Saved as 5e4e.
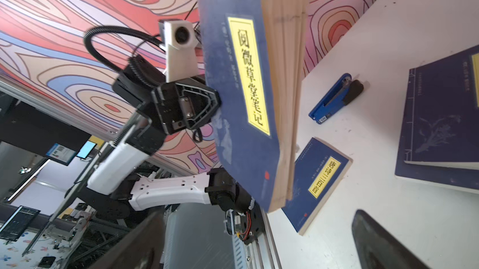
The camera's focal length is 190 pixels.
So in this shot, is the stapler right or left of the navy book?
Right
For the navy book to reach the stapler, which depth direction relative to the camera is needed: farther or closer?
Farther
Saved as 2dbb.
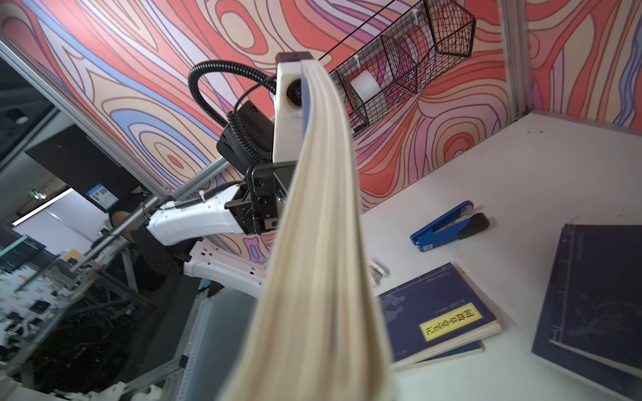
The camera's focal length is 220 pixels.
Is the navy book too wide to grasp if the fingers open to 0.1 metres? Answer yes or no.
Yes
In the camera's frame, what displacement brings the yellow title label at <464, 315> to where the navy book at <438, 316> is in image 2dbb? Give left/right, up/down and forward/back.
Left by 0.032 metres, down by 0.014 metres and forward by 0.024 metres
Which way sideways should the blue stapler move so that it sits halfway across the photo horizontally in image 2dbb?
Left
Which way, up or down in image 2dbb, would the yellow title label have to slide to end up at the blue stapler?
Up
